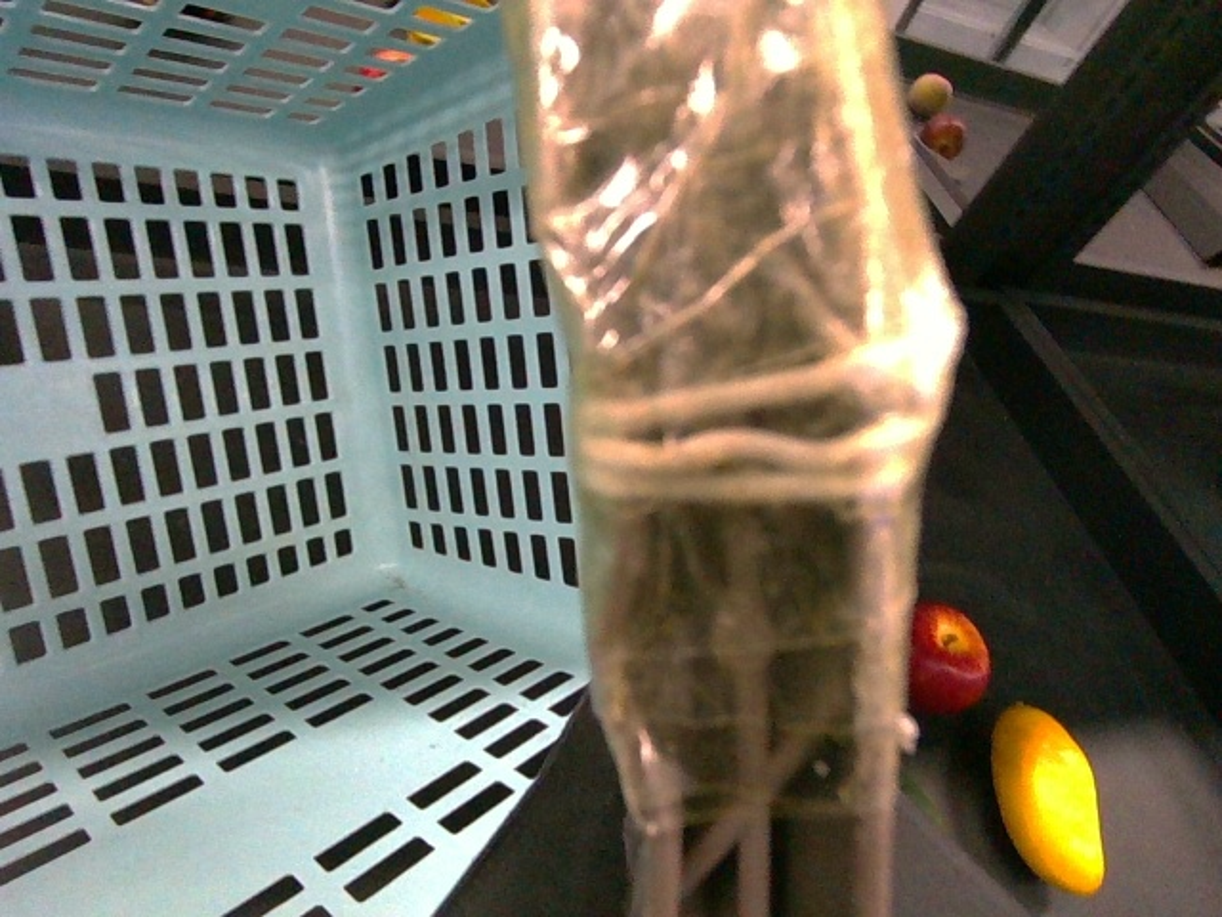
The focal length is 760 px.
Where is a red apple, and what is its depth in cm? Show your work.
Pixel: (948, 660)
Endpoints: (949, 606), (949, 713)
Span in pixels = 713 - 606 = 107 px
Physical span: about 7.9 cm
Distance from the camera = focal length * physical span / span in pixels = 760 * 7.9 / 107 = 56.1 cm
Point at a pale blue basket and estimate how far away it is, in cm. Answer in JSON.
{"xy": [294, 663], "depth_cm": 30.6}
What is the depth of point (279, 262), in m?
0.318
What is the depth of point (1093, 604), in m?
0.756
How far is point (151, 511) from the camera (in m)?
0.290
